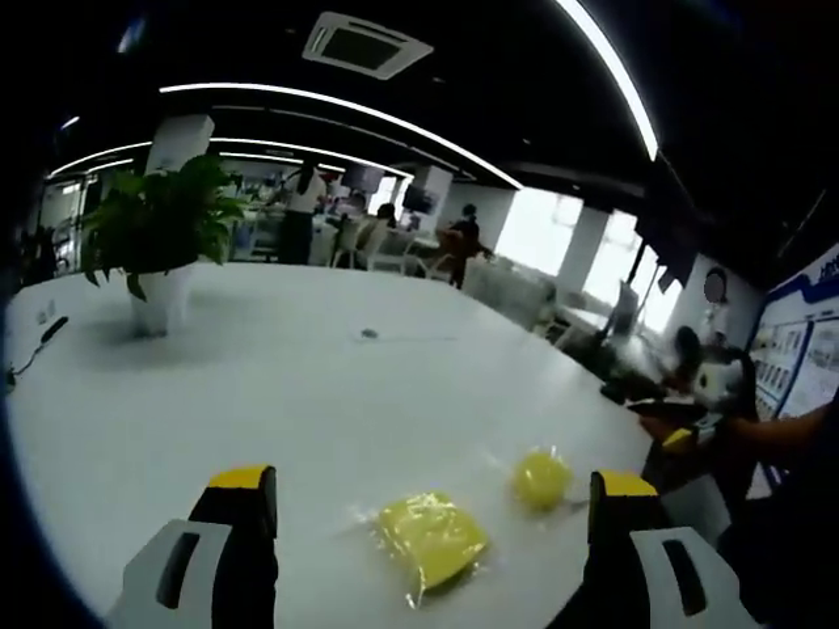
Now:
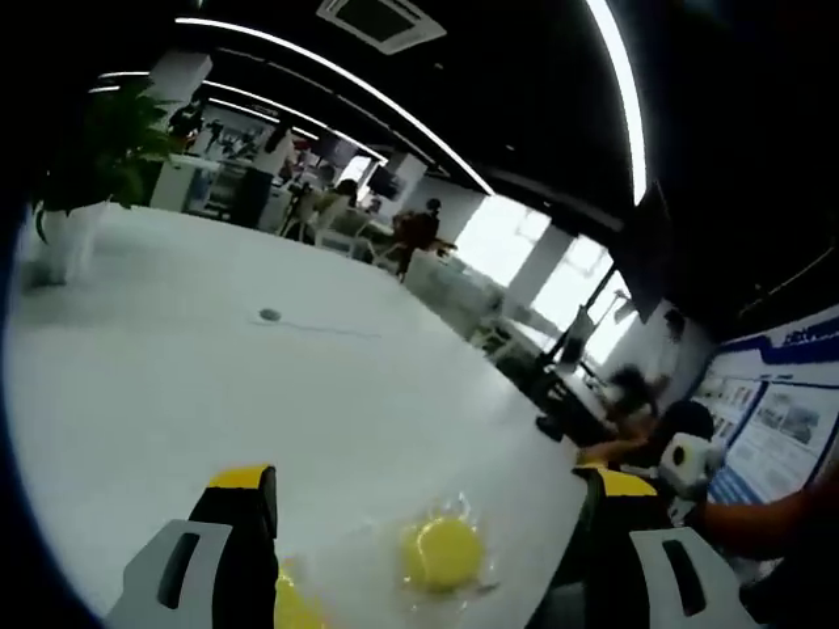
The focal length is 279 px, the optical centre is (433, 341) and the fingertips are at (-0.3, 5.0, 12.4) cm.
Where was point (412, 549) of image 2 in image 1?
[521, 475]
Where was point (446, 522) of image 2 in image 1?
[542, 455]
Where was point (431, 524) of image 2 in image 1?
[532, 457]
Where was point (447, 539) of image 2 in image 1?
[544, 465]
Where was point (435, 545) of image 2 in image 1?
[537, 469]
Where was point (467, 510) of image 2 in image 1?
[553, 449]
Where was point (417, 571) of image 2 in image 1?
[527, 491]
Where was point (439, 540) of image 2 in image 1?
[539, 466]
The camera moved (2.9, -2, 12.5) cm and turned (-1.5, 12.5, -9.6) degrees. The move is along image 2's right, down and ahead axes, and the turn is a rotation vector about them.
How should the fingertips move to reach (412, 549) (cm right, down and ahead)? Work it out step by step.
Same point in image 1: (521, 475)
Lens distortion: too large to triangulate
Depth ≈ 19.8 cm
Right of the camera ≈ -1.9 cm
Down from the camera ≈ 18.7 cm
Offset = (right, down, depth) - fingertips = (-1.9, 18.7, 19.8) - (-0.3, 5.0, 12.4) = (-1.6, 13.7, 7.4) cm
Between the fingers? no
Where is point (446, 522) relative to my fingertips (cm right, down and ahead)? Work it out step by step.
Same point in image 1: (542, 455)
Lens distortion: too large to triangulate
Depth ≈ 23.5 cm
Right of the camera ≈ 1.3 cm
Down from the camera ≈ 18.0 cm
Offset = (right, down, depth) - fingertips = (1.3, 18.0, 23.5) - (-0.3, 5.0, 12.4) = (1.6, 13.0, 11.1) cm
Between the fingers? no
